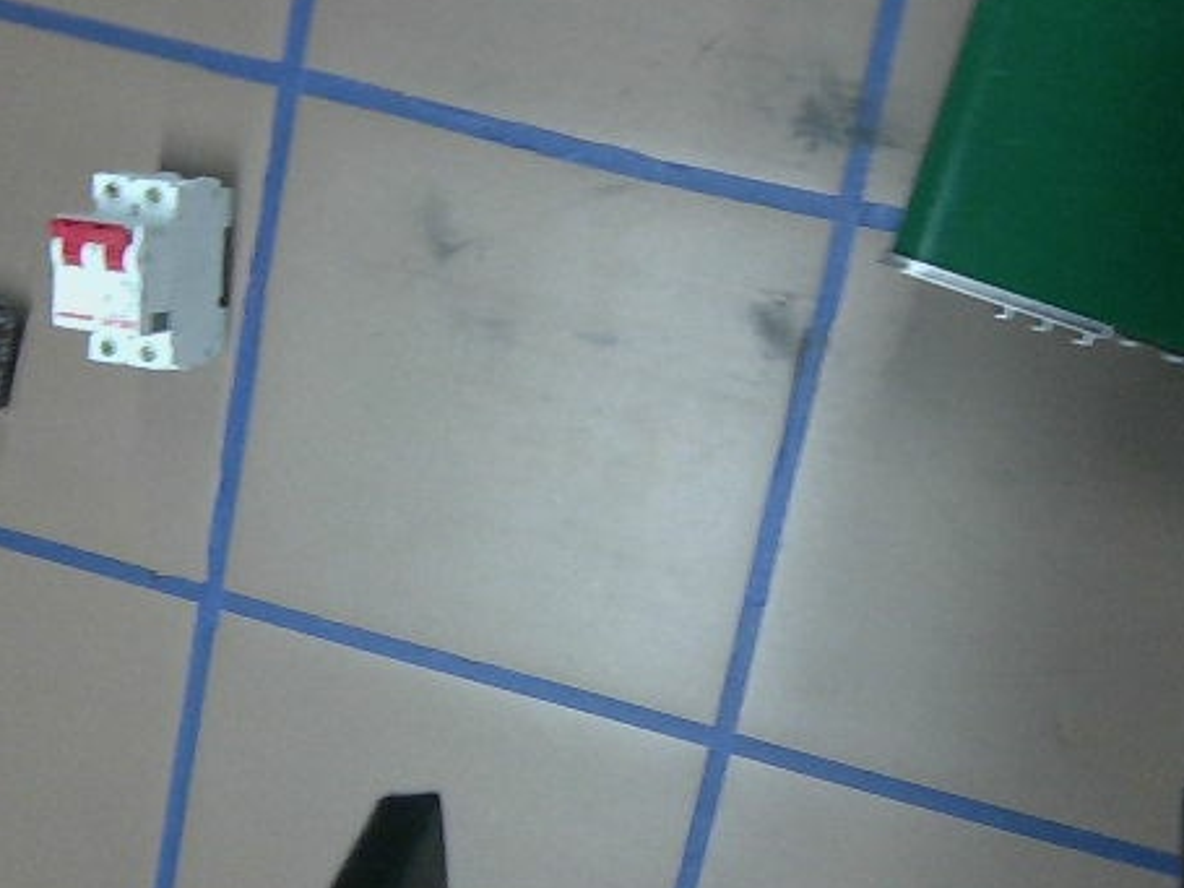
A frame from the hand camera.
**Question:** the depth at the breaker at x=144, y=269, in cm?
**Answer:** 47.3 cm.

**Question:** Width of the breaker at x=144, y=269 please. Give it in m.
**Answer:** 0.073 m.

